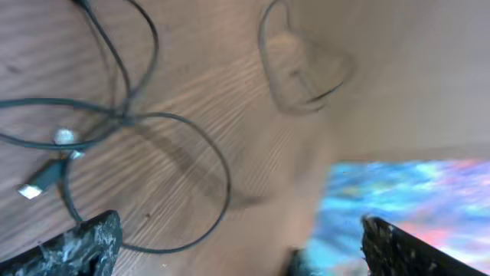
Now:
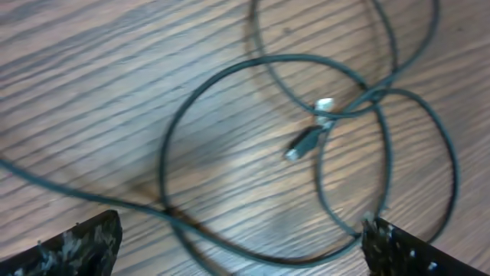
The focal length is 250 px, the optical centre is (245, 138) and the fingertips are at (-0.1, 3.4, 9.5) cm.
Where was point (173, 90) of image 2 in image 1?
out of view
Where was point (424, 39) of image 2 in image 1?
[151, 61]
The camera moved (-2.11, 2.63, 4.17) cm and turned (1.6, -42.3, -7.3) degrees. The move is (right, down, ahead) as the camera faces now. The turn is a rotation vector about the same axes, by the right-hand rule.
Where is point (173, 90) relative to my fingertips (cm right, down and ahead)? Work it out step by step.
In image 1: out of view, so can't triangulate
Estimated depth ≈ 15.4 cm
Right of the camera = (x - centre x) * depth / focal length = (173 - 245) * 15.4 / 250 = -4.4 cm
Down from the camera = (y - centre y) * depth / focal length = (90 - 138) * 15.4 / 250 = -3.0 cm
Offset = (right, down, depth) - fingertips = (-4.4, -3.0, 15.4) - (-0.1, 3.4, 9.5) = (-4.3, -6.4, 5.9) cm
If I closed now, would that point be between the fingertips? no
